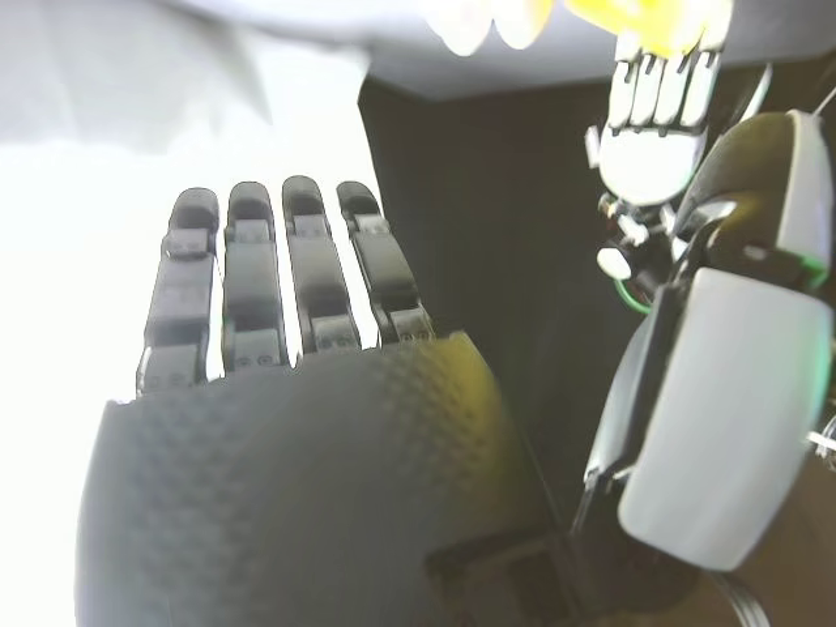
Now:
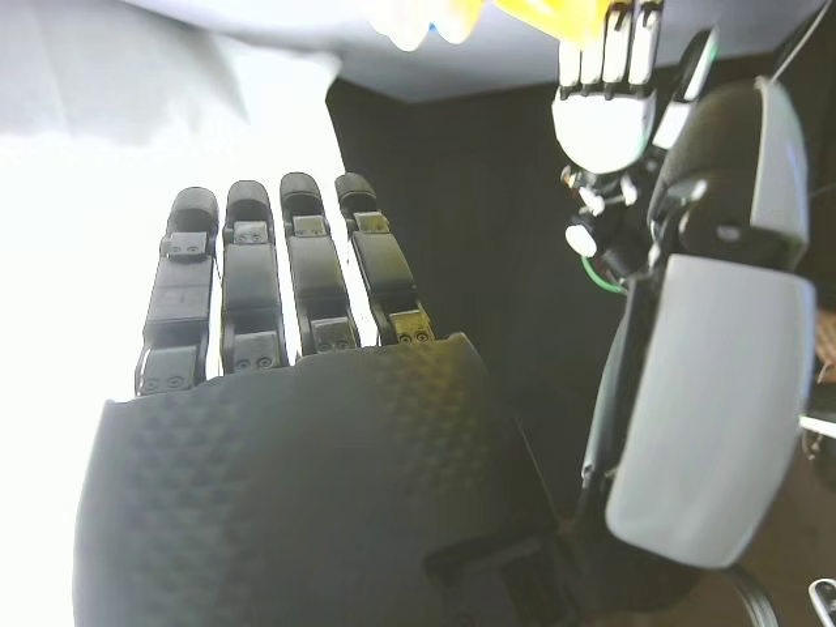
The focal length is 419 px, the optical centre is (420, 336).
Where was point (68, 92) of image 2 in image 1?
[75, 93]
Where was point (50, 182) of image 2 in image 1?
[55, 198]
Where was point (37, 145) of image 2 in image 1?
[40, 156]
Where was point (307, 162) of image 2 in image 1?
[334, 169]
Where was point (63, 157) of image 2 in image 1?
[70, 169]
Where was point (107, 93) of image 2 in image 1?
[119, 94]
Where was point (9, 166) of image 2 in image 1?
[9, 182]
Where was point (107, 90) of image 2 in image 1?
[119, 91]
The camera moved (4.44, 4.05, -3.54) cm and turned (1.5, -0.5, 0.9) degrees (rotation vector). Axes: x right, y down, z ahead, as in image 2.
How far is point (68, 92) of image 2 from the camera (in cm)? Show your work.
Same point in image 1: (75, 93)
Lens distortion: too large to triangulate
Depth ≈ 33.2 cm
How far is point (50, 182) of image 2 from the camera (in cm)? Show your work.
Same point in image 1: (55, 198)
Lens distortion: too large to triangulate
Depth ≈ 32.8 cm
